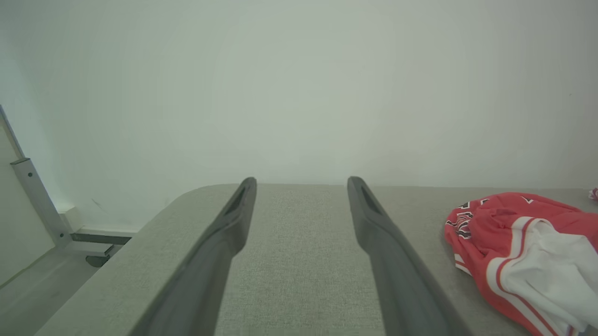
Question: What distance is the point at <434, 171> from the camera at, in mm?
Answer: 661 mm

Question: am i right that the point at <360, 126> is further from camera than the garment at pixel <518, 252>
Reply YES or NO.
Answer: YES

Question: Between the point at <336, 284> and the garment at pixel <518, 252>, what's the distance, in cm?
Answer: 19.9 cm

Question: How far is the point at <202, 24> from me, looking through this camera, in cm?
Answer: 55.7 cm

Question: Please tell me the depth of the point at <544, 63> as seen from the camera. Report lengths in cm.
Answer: 53.2 cm

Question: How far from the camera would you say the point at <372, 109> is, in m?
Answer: 0.607 m

